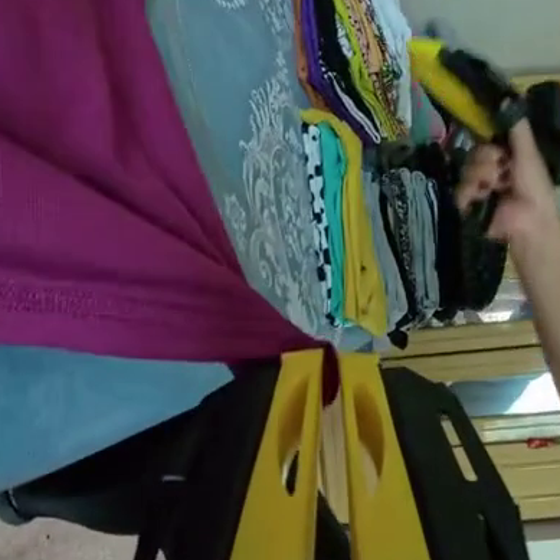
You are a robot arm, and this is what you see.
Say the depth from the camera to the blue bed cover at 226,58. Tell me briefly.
About 2.8 ft from the camera.
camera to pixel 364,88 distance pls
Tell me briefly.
It's roughly 4.3 ft from the lens.
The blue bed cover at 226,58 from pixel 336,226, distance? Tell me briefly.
1.9 ft or so.
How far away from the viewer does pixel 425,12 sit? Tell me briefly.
Around 6.5 ft.
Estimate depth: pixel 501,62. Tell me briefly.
It's 7.8 ft away.
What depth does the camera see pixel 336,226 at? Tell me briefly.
Roughly 4.0 ft from the viewpoint.
